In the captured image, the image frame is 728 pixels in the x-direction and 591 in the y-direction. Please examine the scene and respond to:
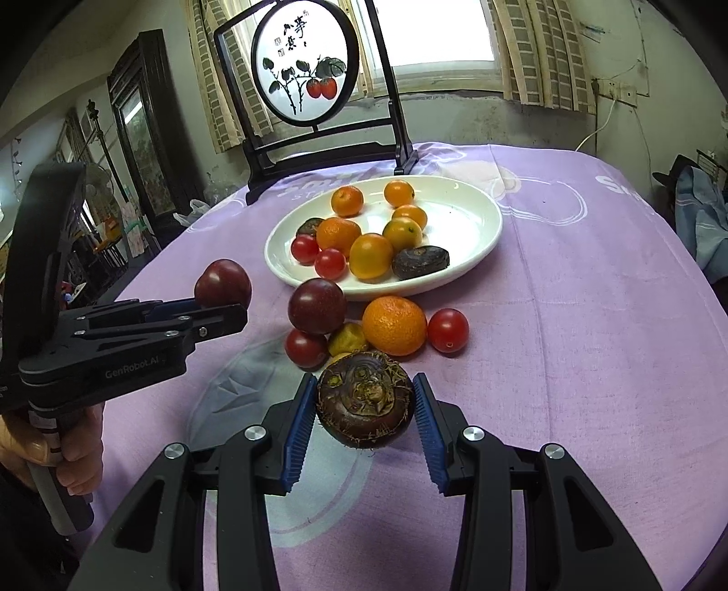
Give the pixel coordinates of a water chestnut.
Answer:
(365,407)

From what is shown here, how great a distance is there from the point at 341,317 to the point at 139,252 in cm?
201.7

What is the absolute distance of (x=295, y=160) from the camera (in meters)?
0.536

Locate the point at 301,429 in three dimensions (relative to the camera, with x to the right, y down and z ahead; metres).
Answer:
(-0.022, 0.041, 0.088)

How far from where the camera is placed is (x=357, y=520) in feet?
0.393

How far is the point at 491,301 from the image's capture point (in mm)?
210

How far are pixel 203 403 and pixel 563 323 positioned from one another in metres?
0.294

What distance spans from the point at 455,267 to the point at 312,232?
0.175m

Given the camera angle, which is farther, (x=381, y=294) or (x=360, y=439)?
(x=381, y=294)

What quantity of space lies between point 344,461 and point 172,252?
20.35 inches

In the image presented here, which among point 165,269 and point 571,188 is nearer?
point 571,188

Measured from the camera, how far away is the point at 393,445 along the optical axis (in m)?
0.149

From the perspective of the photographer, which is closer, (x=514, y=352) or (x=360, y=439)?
(x=360, y=439)

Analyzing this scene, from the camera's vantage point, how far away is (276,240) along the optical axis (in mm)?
304

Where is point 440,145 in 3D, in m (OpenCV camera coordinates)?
(0.164, -0.361, 0.525)

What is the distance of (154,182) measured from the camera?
121.9 centimetres

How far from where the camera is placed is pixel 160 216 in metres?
1.392

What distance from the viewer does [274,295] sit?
0.910 feet
